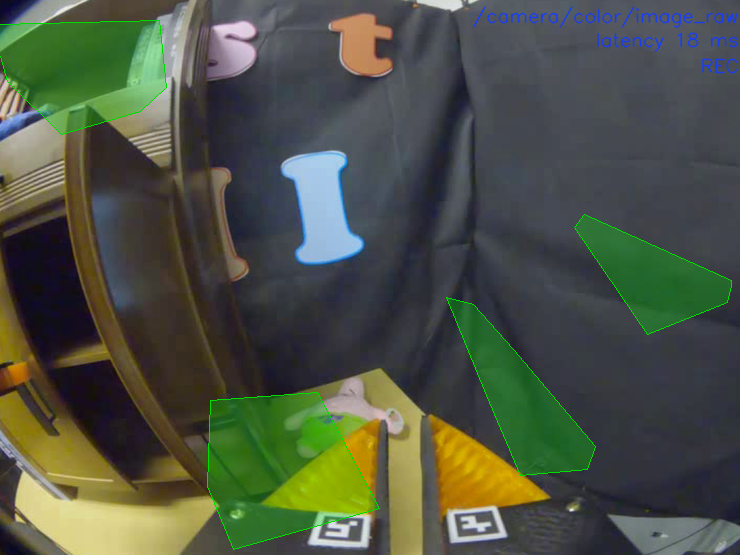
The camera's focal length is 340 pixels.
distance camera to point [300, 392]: 81.2cm
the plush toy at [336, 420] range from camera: 53.7cm
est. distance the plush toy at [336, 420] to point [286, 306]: 33.9cm
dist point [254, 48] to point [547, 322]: 111.8cm
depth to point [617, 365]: 63.3cm
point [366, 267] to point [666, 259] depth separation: 34.6cm
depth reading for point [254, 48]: 60.9cm
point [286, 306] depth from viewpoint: 76.7cm
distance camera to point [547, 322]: 79.6cm
